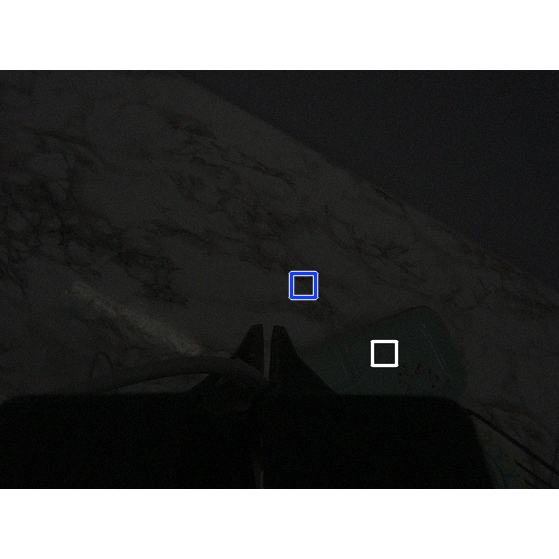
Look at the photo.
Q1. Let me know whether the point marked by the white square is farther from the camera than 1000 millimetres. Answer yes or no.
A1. no

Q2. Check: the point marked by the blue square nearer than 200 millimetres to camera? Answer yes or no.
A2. no

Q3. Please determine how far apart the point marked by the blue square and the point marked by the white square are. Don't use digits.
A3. one hundred forty-nine millimetres

